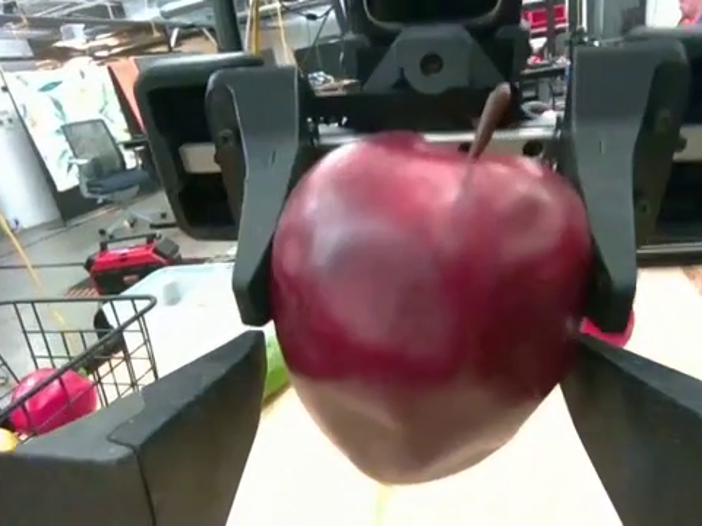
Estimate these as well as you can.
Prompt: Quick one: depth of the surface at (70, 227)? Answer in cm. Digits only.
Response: 534.3

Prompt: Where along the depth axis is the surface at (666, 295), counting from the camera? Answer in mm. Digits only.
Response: 491

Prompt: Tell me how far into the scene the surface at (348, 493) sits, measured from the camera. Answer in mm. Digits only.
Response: 336

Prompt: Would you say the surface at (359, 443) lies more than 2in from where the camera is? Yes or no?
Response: yes

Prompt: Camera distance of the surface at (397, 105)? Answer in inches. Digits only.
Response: 5.9

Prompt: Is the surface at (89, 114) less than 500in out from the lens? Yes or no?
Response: yes

